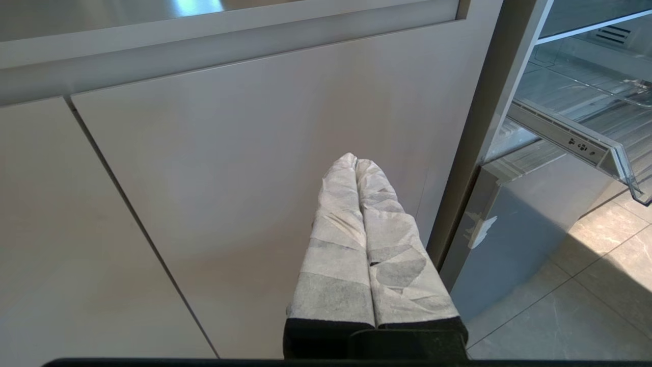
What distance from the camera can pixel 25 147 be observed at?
30.2cm

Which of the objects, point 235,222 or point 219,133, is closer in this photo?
point 219,133

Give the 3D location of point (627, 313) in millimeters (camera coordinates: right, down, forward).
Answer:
(1143, 469, 1233)

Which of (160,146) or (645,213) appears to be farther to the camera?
(645,213)

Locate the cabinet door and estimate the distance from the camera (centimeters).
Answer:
[254, 168], 43.0 centimeters

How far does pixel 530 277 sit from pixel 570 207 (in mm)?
463

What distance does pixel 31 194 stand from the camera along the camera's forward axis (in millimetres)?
329

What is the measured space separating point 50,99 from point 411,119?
0.432 metres

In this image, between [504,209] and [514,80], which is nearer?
[514,80]

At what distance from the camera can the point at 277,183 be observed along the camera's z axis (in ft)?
1.515

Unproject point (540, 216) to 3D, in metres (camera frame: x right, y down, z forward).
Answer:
(0.555, 0.071, 0.843)

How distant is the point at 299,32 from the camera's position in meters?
0.354

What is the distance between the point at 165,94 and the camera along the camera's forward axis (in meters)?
0.326

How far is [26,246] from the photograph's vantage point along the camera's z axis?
35.9 centimetres

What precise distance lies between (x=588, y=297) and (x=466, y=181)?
1050 millimetres

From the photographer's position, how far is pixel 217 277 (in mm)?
526

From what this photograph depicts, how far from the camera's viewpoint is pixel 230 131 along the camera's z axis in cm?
38.2

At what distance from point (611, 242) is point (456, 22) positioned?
1.599 meters
